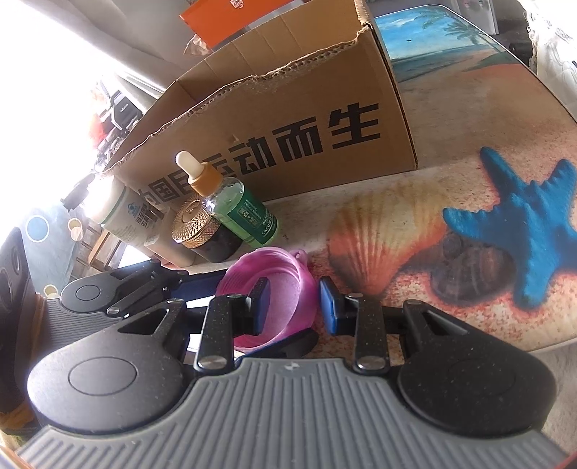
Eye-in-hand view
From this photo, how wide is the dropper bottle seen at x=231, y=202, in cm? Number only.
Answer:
3.2
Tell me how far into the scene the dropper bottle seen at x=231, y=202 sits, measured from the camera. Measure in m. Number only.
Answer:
0.186
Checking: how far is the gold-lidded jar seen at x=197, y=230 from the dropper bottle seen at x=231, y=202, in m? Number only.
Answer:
0.044
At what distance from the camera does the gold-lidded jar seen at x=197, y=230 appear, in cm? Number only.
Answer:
20.7
